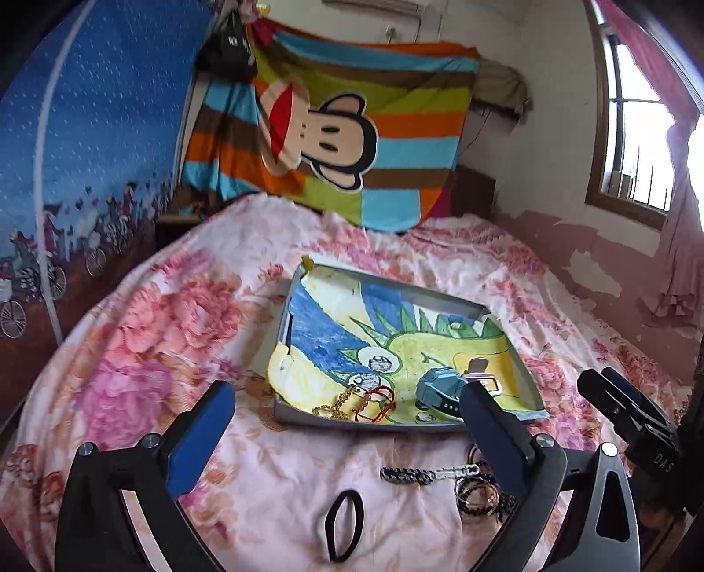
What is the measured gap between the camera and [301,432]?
0.229m

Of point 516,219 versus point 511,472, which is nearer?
point 511,472

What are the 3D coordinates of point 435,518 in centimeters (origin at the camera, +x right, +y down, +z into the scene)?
(7.6, 18.5, 17.3)

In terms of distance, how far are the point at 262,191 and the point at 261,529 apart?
1.218m

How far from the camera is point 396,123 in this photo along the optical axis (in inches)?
50.87

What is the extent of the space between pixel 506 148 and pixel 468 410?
2224mm

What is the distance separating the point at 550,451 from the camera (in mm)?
55

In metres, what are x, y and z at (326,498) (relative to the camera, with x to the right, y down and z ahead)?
(-0.017, 0.154, 0.178)

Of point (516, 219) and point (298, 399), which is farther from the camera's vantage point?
point (516, 219)

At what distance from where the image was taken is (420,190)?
1.279m

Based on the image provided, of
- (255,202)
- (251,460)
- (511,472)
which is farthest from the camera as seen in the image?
(255,202)

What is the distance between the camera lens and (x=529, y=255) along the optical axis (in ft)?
3.670

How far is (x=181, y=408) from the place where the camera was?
0.621 ft

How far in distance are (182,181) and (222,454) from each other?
4.328ft

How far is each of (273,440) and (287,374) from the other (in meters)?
0.066

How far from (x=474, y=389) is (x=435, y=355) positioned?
0.911 ft

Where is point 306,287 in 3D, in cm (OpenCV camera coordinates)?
(-6.0, -2.8, 38.9)

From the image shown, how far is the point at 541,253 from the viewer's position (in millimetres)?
1241

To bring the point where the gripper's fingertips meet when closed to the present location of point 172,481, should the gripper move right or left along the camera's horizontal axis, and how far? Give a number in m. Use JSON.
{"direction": "left", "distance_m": 0.049}

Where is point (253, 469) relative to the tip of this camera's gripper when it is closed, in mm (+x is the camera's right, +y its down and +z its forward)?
(-77, 98, 52)

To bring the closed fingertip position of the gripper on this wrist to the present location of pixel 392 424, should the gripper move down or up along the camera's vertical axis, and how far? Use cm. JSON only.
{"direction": "down", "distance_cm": 6.9}

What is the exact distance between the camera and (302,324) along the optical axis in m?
0.326

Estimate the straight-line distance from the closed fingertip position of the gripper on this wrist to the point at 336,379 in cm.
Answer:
16.4

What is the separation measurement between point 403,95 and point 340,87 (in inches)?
15.40

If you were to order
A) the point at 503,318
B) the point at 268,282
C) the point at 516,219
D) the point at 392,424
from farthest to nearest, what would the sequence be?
the point at 516,219 → the point at 503,318 → the point at 268,282 → the point at 392,424

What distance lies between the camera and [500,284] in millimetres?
804

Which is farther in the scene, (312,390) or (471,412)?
(312,390)
